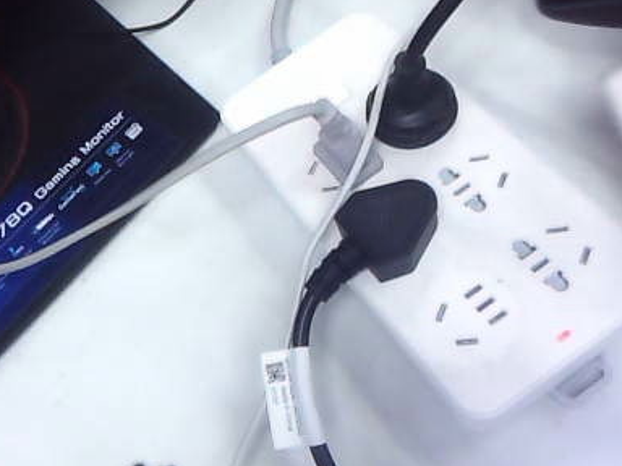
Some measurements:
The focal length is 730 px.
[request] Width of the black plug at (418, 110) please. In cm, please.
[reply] about 3.2 centimetres
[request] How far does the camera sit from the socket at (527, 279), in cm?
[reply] about 27.4 centimetres
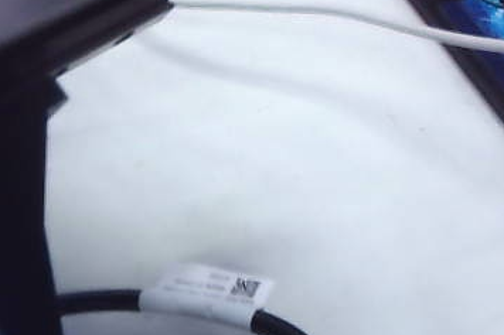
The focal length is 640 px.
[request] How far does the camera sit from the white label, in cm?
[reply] about 18.2 centimetres
